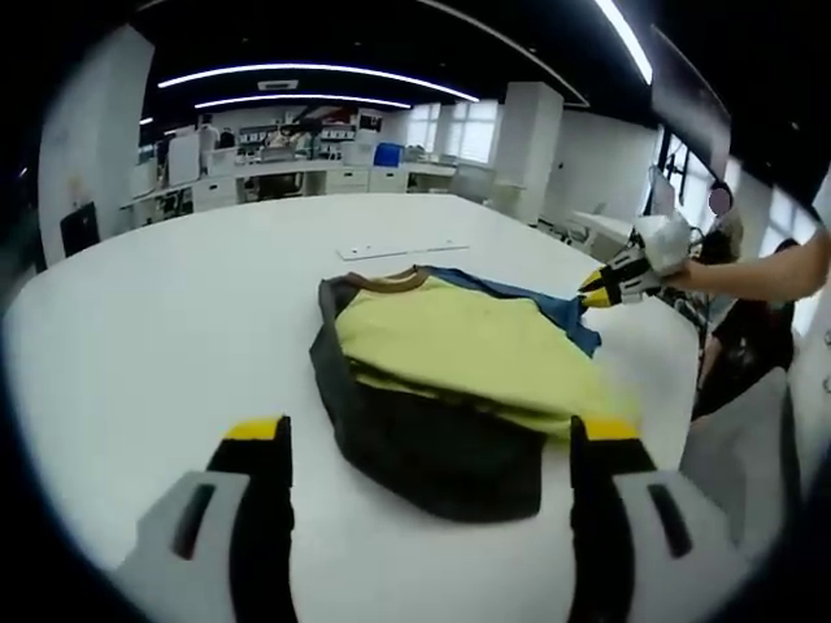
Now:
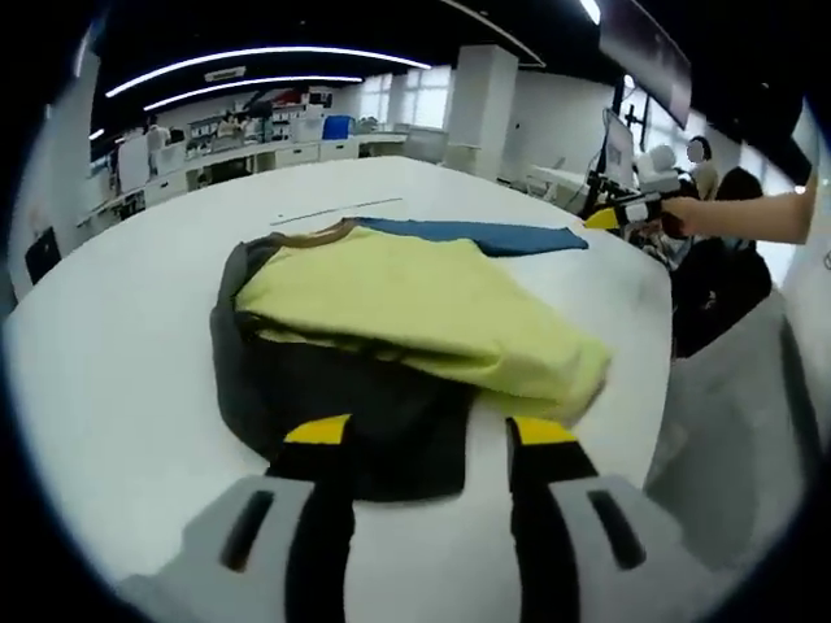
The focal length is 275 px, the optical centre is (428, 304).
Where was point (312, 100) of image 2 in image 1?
[363, 123]
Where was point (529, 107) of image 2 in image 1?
[572, 147]
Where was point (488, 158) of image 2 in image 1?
[532, 199]
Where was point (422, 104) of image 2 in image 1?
[469, 137]
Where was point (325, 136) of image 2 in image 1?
[376, 163]
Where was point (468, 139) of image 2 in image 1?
[513, 178]
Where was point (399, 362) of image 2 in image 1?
[493, 415]
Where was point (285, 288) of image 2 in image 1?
[373, 334]
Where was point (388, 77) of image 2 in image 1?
[437, 106]
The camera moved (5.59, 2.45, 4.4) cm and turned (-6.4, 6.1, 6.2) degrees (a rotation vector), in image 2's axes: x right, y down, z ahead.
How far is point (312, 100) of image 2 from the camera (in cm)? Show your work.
Same point in image 1: (363, 123)
Lens distortion: too large to triangulate
Estimated depth: about 397.3 cm
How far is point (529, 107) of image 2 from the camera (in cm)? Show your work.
Same point in image 1: (572, 147)
Lens distortion: too large to triangulate
Estimated depth: about 405.2 cm
